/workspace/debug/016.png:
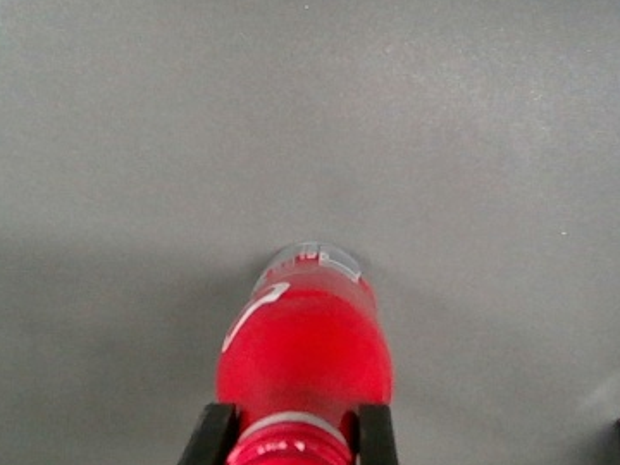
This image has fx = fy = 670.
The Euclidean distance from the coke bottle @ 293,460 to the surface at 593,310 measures 9.0 in.
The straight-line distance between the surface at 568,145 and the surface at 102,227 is 8.3 in.
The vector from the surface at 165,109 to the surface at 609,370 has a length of 9.3 in.
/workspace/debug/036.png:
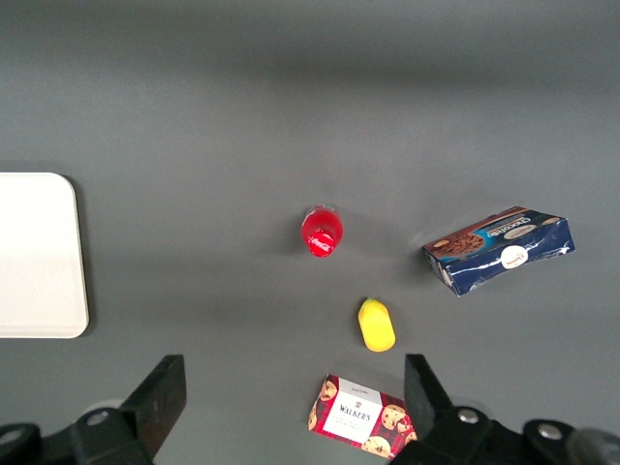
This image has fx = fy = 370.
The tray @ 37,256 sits 23.1 in from the camera.
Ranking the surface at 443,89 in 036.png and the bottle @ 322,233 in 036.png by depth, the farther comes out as the surface at 443,89 in 036.png.
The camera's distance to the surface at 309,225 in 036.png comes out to 17.3 in.
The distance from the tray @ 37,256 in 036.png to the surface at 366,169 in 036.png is 21.0 in.
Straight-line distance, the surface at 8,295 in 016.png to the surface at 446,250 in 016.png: 7.8 in.
